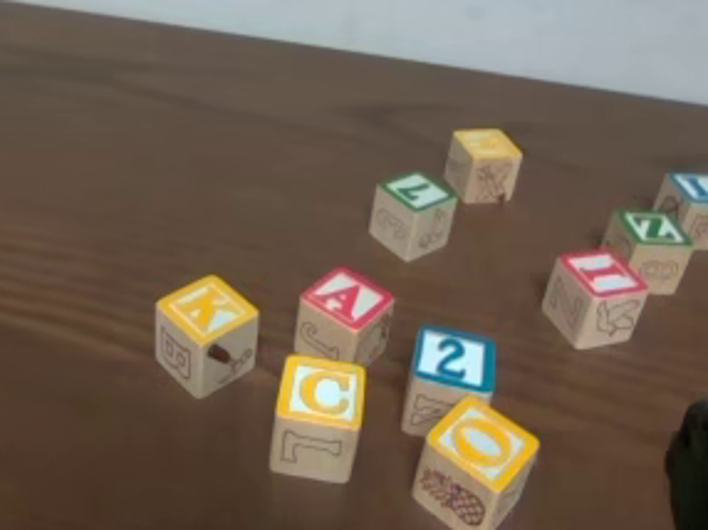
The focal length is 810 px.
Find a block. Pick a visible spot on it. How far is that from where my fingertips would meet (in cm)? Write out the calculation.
Where the fingertips would meet: pixel (269, 449), depth ~ 9.5 cm
Block: pixel (479, 451), depth ~ 26.7 cm
Ahead = object depth - fingertip depth = 26.7 - 9.5 = 17.2 cm
Right of the fingertips ~ 6.8 cm
Down from the fingertips ~ 6.2 cm
Total distance = sqrt(ahead**2 + right**2 + down**2) = sqrt(17.2**2 + 6.8**2 + 6.2**2) = 19.5 cm
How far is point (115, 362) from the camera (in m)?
0.327
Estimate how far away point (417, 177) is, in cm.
41.2
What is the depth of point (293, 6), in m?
0.618
